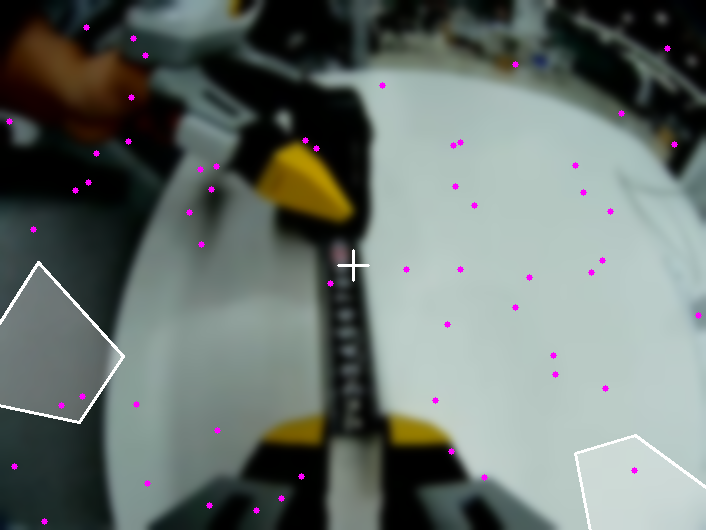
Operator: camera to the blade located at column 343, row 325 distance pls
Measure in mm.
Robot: 125 mm.
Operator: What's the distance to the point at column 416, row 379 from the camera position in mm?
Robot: 132 mm.
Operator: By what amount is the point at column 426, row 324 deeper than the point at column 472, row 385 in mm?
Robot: 21 mm.
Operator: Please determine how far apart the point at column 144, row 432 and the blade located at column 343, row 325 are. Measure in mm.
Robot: 151 mm.
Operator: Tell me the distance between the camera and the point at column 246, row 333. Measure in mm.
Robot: 150 mm.
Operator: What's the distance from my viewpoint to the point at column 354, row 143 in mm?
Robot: 155 mm.
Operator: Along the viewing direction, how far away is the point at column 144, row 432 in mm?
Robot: 112 mm.
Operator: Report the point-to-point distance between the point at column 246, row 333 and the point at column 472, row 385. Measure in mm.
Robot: 131 mm.
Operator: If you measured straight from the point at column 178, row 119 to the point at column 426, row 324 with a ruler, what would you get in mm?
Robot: 180 mm.
